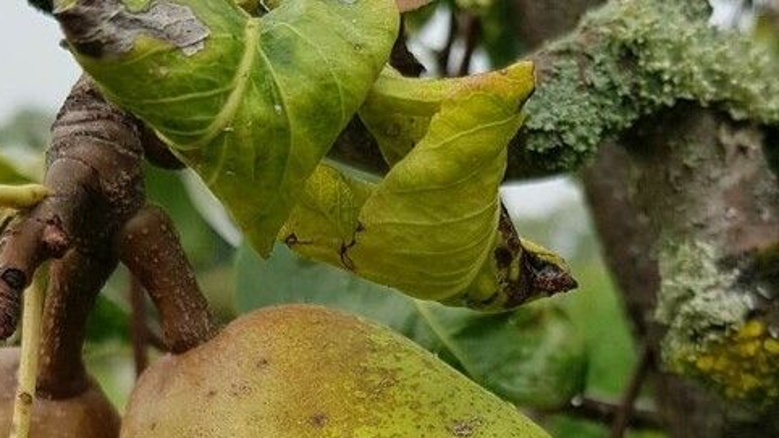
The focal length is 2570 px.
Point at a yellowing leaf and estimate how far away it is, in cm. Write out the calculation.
Position in the image: (432, 196)
Opposite edges: (396, 286), (477, 76)
Size in pixels = sqrt((477 - 396)^2 + (286 - 76)^2) = 225 px
Physical size: about 3.2 cm
Depth = focal length * physical size / size in pixels = 2570 * 3.2 / 225 = 36.6 cm
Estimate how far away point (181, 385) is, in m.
0.393
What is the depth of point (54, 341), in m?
0.420
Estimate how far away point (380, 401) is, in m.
0.379
